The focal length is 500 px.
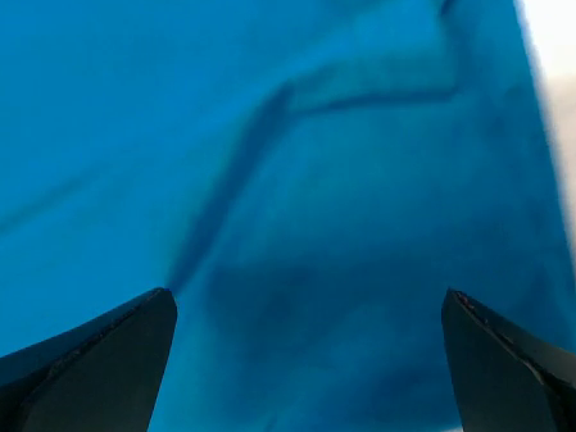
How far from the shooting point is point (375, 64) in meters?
0.144

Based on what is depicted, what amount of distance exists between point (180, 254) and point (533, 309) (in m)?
0.118

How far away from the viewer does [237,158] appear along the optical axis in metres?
0.161

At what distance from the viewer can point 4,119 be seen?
0.178 meters

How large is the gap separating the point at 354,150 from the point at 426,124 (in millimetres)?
22

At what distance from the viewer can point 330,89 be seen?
149 millimetres

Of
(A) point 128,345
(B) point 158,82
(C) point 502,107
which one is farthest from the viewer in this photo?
(B) point 158,82

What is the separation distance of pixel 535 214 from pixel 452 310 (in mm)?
39

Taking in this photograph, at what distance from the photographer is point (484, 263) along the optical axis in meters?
0.151

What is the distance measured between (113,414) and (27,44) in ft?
0.401

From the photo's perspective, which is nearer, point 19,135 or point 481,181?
point 481,181

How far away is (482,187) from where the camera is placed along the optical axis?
14.5cm

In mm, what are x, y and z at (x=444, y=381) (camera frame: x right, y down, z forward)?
(53, 57, 165)

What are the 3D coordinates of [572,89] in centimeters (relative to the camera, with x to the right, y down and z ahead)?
(7.8, -3.5, 13.3)

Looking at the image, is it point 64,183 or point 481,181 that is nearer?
point 481,181

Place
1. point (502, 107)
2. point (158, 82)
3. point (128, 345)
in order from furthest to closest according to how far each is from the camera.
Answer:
point (158, 82), point (502, 107), point (128, 345)

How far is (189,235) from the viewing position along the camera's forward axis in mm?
173

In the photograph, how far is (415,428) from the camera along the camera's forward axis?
0.172 meters

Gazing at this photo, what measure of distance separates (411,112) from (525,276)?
0.062 metres

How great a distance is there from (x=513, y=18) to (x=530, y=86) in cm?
1.8

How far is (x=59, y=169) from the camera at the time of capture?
17.8 cm

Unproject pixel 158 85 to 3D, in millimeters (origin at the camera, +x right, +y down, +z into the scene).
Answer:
(-40, -40, 161)

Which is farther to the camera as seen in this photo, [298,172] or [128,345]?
[298,172]
